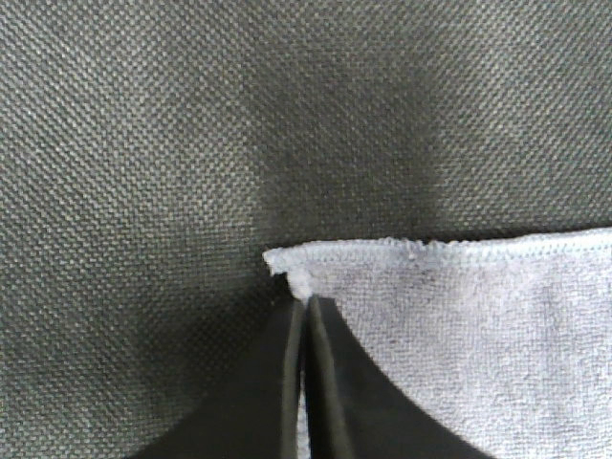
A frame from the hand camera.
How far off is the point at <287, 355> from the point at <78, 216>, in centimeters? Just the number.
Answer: 6.8
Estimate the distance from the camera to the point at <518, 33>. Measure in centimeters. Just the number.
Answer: 12.9
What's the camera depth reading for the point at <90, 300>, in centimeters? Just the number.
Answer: 12.1
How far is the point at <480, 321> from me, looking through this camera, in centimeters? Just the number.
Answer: 12.8
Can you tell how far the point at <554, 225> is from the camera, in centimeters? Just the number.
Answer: 13.0
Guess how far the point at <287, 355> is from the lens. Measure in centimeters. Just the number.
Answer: 8.8
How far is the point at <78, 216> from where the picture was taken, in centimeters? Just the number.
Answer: 12.0
